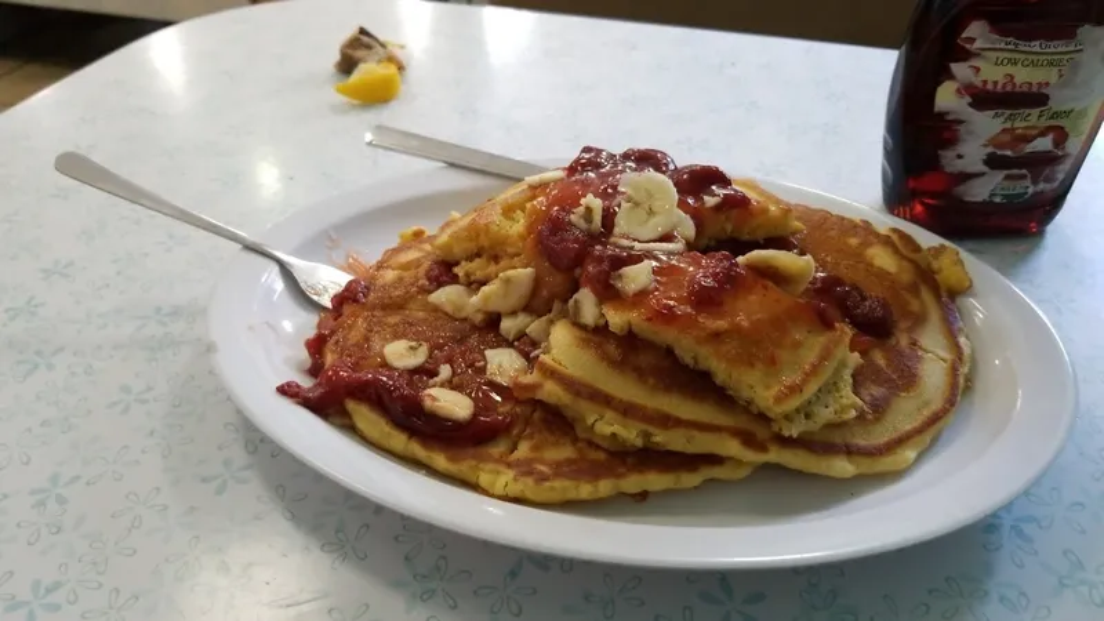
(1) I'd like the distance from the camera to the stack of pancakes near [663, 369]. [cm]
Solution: 44.9cm
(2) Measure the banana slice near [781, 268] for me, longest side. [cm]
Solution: 2.6cm
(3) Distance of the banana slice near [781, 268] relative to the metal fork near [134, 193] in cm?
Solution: 26.6cm
